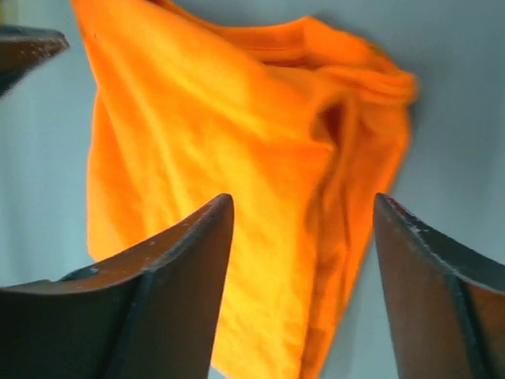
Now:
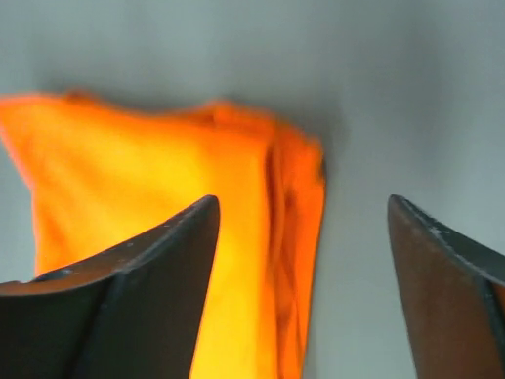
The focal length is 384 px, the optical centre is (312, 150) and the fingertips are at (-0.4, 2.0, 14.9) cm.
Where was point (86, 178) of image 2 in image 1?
[150, 83]
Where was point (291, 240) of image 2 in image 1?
[358, 181]
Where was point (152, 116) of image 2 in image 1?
[228, 29]
